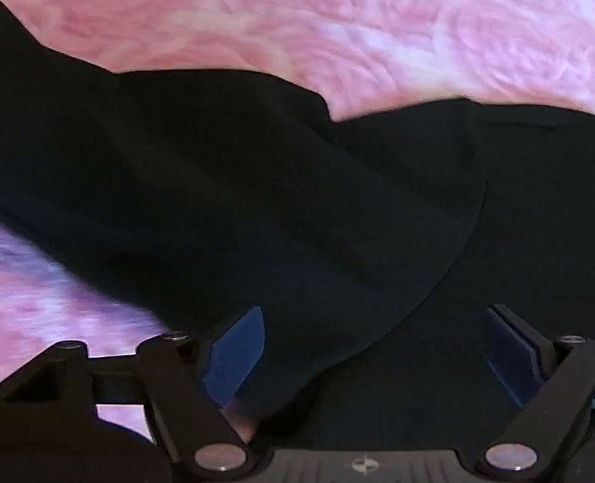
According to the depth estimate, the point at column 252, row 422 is 20.6 cm from the camera.
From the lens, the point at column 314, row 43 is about 33.2 cm away.
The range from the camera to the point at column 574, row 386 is 7.1 cm.
